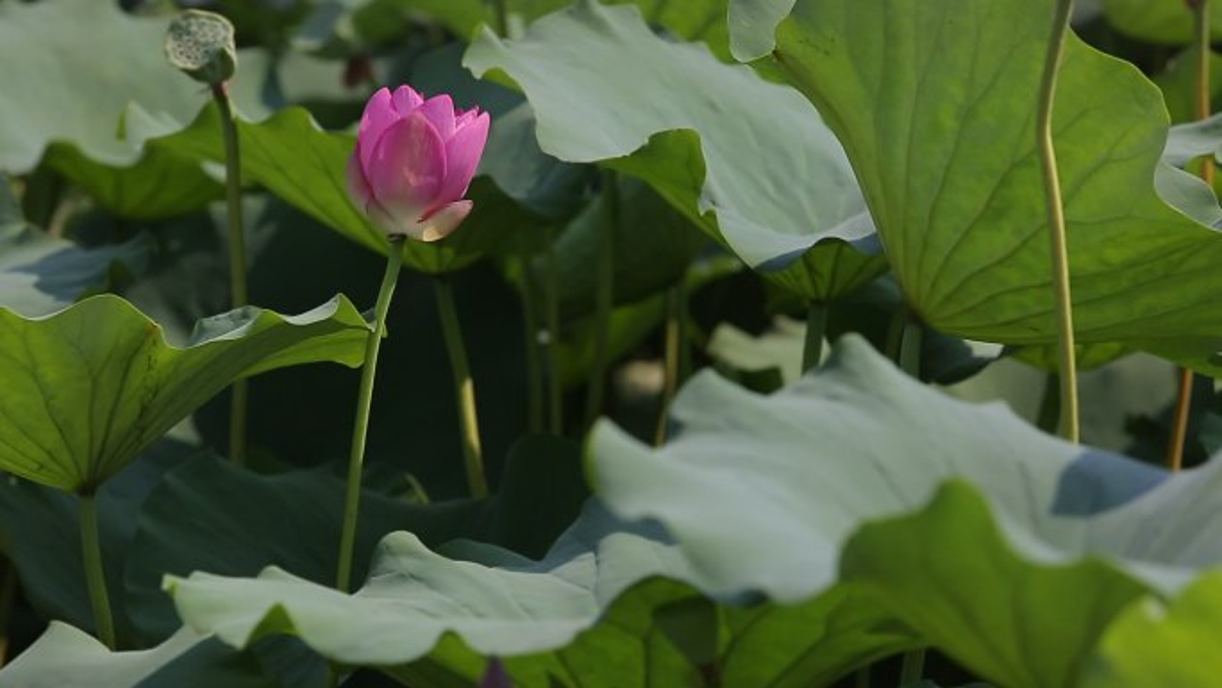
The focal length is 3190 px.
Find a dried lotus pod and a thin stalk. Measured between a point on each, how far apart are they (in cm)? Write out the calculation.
Dried lotus pod: at (202, 45), depth ≈ 292.1 cm
Thin stalk: at (234, 267), depth ≈ 305.5 cm
Gap in the image plane ≈ 20.0 cm
Depth gap = 305.5 − 292.1 = 13.4 cm
Straight-line distance = √(gap in the image plane² + depth gap²) = √(20.0² + 13.4²) = 24.1 cm
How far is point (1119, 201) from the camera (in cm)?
264.5
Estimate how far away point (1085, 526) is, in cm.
218.0
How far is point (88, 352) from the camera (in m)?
2.60
